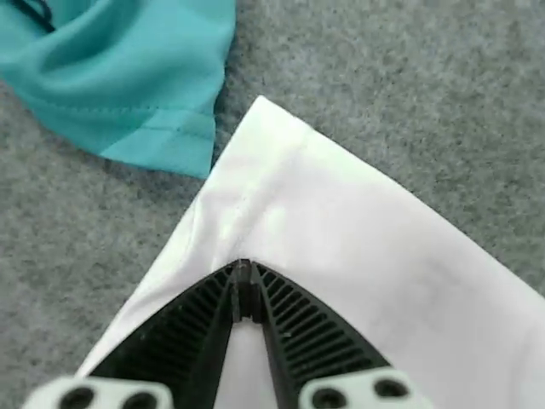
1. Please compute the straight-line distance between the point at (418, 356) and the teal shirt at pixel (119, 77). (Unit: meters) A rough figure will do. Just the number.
0.12
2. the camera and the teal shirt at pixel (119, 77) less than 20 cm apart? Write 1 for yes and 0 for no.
1
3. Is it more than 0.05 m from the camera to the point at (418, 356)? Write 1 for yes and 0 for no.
1
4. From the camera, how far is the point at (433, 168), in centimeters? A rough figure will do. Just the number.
13
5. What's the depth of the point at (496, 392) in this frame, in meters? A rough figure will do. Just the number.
0.12
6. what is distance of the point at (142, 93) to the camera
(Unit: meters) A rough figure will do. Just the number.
0.10
